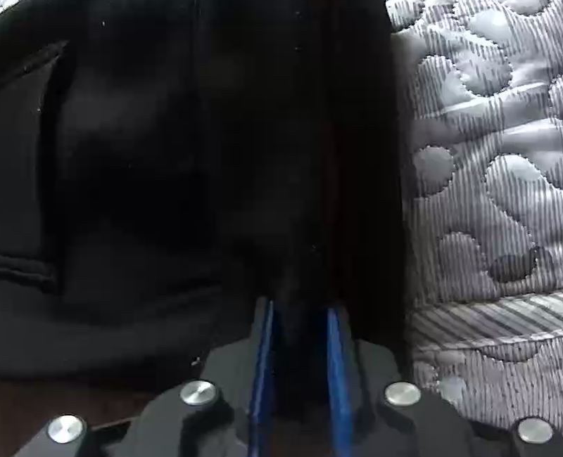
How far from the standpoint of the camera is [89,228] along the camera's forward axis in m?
0.14

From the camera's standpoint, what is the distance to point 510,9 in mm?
132

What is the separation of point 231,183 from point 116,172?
0.04m

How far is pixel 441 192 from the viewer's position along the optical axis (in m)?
0.14

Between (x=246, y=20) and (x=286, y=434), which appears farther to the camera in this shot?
(x=286, y=434)

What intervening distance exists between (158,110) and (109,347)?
0.280 feet

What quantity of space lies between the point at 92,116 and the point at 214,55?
52 mm

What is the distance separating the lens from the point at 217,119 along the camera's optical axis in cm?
11.9

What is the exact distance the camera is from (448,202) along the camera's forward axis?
0.456 ft

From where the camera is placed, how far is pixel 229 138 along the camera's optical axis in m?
0.12

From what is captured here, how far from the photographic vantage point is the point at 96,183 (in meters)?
0.14

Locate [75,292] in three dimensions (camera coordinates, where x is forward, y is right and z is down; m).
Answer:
(0.150, -0.078, 0.024)

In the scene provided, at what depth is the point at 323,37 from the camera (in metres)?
0.11

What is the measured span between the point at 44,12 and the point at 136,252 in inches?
4.41

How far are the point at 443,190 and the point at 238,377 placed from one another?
0.09 meters

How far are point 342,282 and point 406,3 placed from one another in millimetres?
112

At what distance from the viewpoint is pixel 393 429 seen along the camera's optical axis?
7.3 cm

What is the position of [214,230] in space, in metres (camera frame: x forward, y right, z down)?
(0.130, -0.020, 0.001)

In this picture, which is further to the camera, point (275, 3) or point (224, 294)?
point (224, 294)

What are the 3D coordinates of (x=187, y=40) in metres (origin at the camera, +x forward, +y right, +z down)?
(0.121, -0.029, -0.057)
